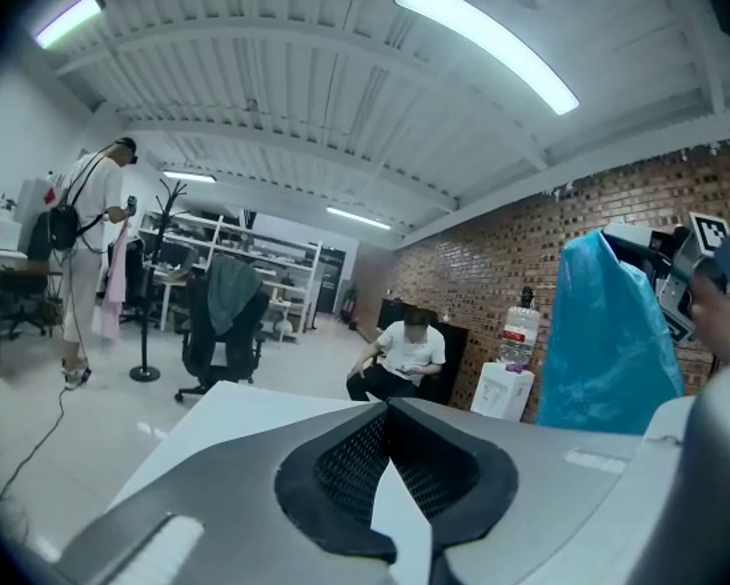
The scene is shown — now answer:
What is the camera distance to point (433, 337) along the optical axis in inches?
57.21

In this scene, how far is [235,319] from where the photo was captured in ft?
3.685

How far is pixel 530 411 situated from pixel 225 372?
7.191 ft

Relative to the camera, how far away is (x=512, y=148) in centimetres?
145.5

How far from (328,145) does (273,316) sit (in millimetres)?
2933

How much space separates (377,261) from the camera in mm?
5221

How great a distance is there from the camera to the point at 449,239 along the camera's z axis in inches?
107.32

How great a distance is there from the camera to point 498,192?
6.230ft

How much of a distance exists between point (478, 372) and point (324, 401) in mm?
1711

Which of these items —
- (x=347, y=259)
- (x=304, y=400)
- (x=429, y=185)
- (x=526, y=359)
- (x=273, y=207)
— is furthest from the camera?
(x=347, y=259)

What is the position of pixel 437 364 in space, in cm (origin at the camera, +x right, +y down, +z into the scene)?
(55.5, 55.8, 144.0)

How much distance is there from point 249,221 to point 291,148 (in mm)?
3588

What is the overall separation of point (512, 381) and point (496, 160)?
7.195ft

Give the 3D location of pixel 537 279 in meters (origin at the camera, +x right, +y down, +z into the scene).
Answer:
(1.423, -0.114, 1.334)

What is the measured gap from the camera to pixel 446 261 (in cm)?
267.2

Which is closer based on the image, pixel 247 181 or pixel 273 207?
pixel 247 181

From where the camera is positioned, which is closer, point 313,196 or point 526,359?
point 526,359

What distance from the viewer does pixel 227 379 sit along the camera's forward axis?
1.129m

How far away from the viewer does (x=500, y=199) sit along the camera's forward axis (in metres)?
1.866

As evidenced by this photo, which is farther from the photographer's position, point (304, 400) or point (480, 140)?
point (480, 140)

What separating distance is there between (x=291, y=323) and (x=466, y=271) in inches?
121.02

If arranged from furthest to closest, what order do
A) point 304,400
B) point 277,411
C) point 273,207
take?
1. point 273,207
2. point 304,400
3. point 277,411

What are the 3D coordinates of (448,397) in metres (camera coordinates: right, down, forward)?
(0.900, 1.163, 1.947)
